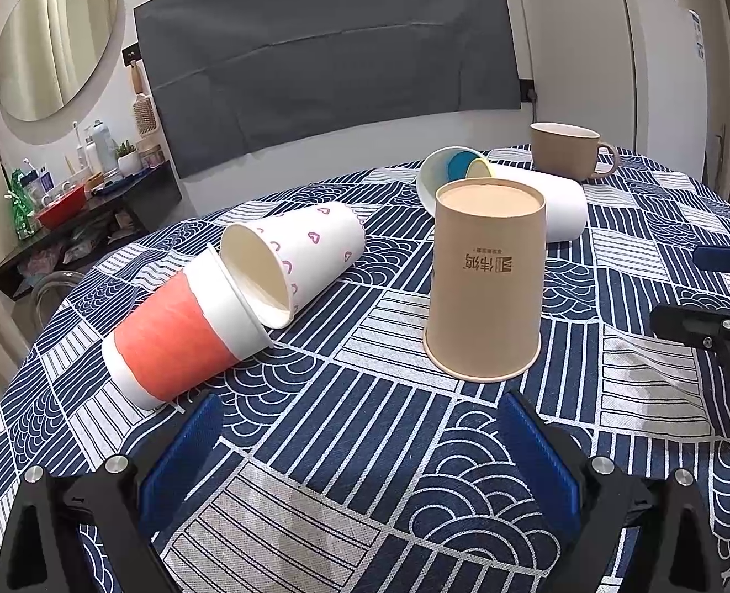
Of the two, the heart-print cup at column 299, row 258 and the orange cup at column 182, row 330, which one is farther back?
the heart-print cup
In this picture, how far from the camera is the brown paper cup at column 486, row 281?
139 millimeters
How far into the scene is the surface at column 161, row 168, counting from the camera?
817 millimeters
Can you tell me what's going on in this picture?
Several paper cups and a mug sit on a table covered with a navy and white patterned cloth, with gripper fingers in the foreground and a cluttered shelf and mirror in the background.
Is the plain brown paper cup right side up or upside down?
It is standing upside down.
